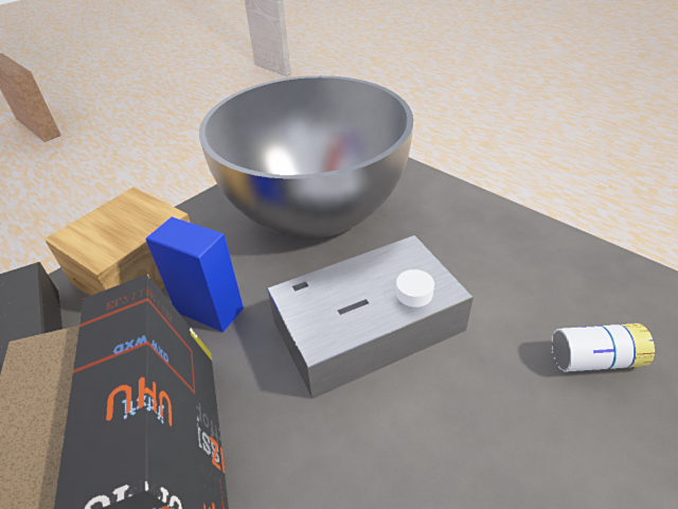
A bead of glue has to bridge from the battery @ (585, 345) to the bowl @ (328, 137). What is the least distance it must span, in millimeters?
151 millimeters
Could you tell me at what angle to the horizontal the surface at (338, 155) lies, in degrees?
53 degrees
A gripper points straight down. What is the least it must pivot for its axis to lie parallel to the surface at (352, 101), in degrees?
6 degrees
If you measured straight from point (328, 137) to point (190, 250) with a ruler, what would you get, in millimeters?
223 millimeters
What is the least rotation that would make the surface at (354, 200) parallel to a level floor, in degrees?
78 degrees
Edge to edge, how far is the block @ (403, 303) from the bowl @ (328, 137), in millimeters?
34 millimeters
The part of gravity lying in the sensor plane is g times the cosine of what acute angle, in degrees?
43 degrees
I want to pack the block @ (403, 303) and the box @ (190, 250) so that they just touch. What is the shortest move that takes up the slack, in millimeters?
26 millimeters
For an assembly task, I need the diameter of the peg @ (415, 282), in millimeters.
23 millimeters
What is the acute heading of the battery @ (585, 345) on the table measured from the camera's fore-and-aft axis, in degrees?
89 degrees
